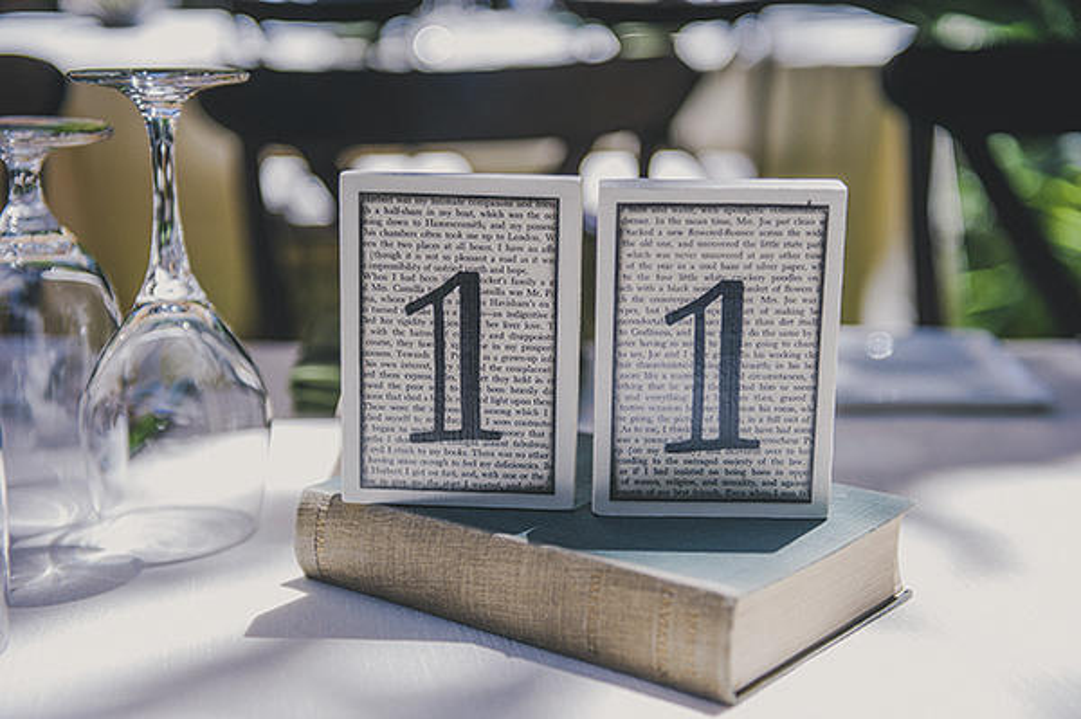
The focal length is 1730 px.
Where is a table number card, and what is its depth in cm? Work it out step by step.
Location: (716, 346)
Endpoints: (705, 512), (730, 184)
Span in pixels = sqrt((730 - 705)**2 + (512 - 184)**2) = 329 px
Physical span ~ 12.4 cm
Depth = focal length * physical span / span in pixels = 1730 * 12.4 / 329 = 65.2 cm
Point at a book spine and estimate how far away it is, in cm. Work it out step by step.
Location: (523, 591)
Endpoints: (299, 527), (728, 653)
Span in pixels = sqrt((728 - 299)**2 + (653 - 527)**2) = 447 px
Physical span ~ 16.1 cm
Depth = focal length * physical span / span in pixels = 1730 * 16.1 / 447 = 62.3 cm
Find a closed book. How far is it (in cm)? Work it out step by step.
Location: (626, 579)
Endpoints: (296, 552), (901, 595)
Span in pixels = sqrt((901 - 296)**2 + (595 - 552)**2) = 607 px
Physical span ~ 21.8 cm
Depth = focal length * physical span / span in pixels = 1730 * 21.8 / 607 = 62.1 cm
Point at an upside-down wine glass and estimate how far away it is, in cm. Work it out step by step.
Location: (173, 379)
Endpoints: (163, 72), (177, 559)
Span in pixels = sqrt((177 - 163)**2 + (559 - 72)**2) = 487 px
Physical span ~ 21.2 cm
Depth = focal length * physical span / span in pixels = 1730 * 21.2 / 487 = 75.3 cm
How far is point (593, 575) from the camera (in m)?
0.607
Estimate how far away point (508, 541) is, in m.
0.627
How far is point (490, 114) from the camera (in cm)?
152.0
